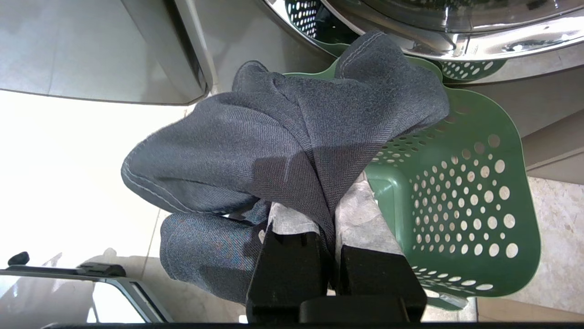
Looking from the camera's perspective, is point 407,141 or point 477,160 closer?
point 477,160

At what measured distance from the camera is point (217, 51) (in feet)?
1.520

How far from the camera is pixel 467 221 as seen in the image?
48.3cm

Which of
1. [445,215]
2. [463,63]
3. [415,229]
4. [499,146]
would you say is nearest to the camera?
[463,63]

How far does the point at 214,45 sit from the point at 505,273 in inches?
20.09

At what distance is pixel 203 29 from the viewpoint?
1.389ft

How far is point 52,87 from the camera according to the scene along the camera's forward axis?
646mm

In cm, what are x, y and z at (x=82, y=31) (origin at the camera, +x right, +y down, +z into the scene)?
(-33.0, -20.8, 46.8)

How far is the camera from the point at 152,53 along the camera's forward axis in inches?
20.38

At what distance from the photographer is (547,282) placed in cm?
67.8

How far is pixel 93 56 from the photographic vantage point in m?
0.529

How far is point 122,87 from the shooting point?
0.627 meters

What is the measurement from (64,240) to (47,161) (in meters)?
0.188

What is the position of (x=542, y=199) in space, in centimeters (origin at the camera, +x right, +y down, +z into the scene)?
(61.6, 8.8, 72.3)

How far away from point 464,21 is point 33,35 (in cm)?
63.5

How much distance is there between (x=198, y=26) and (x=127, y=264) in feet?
1.566

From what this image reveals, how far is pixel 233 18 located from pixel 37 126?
598 mm

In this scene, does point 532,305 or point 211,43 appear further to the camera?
point 532,305

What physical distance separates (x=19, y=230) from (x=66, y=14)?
0.457 metres

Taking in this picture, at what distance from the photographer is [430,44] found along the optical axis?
1.152 ft

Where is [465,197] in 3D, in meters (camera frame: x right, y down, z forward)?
(0.288, 0.057, 0.492)

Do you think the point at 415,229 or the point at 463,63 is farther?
the point at 415,229

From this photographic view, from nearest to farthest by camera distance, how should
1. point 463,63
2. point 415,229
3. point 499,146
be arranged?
point 463,63 < point 499,146 < point 415,229
